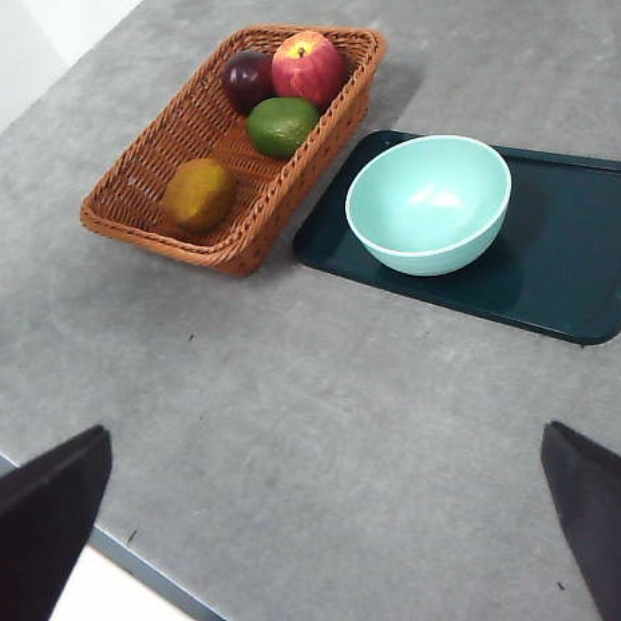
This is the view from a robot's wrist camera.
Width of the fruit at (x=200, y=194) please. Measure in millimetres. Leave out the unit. 59
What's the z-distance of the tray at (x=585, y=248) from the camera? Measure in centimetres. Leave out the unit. 43.7
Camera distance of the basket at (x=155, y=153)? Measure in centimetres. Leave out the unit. 59.0
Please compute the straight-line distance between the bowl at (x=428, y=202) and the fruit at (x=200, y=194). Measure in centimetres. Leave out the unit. 19.9
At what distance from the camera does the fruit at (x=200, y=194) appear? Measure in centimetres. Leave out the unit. 53.1
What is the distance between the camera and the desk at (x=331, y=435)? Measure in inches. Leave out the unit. 16.3
